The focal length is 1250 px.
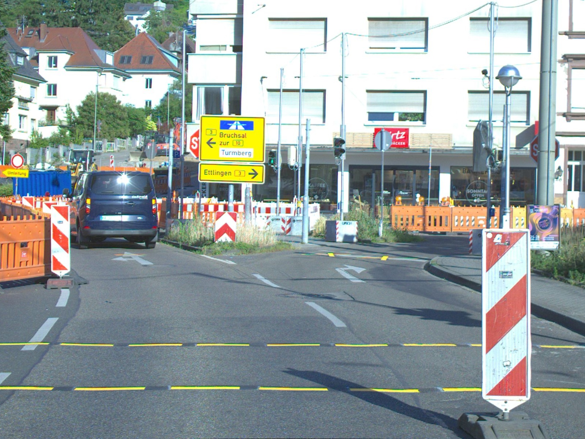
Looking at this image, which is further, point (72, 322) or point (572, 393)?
point (72, 322)

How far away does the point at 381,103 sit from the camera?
172 ft

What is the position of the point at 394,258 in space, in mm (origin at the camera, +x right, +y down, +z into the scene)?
(2333, 892, 28690)

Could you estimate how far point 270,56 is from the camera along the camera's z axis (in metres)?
52.9

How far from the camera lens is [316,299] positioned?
1774cm

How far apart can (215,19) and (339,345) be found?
43203mm

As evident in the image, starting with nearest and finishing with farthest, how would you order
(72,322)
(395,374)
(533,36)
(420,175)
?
(395,374) < (72,322) < (533,36) < (420,175)

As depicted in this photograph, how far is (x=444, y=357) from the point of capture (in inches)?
449

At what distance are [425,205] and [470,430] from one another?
125 ft

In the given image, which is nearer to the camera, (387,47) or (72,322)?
(72,322)

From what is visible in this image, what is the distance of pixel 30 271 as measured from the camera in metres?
19.3

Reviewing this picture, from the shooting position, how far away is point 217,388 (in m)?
9.50

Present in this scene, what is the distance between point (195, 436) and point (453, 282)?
570 inches

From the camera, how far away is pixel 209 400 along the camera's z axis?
898cm

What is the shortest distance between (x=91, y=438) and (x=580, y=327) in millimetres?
8228

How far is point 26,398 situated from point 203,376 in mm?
1701

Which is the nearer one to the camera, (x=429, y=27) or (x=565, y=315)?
(x=565, y=315)

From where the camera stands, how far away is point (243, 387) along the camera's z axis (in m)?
9.57

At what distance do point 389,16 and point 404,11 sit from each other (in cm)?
66

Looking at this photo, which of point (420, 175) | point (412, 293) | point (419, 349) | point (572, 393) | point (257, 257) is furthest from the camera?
point (420, 175)

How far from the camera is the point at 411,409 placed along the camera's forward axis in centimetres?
897

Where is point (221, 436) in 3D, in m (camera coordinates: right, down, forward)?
(-0.43, 1.32, 7.71)

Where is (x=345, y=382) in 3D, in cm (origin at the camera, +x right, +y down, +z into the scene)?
(42, 129, 997)
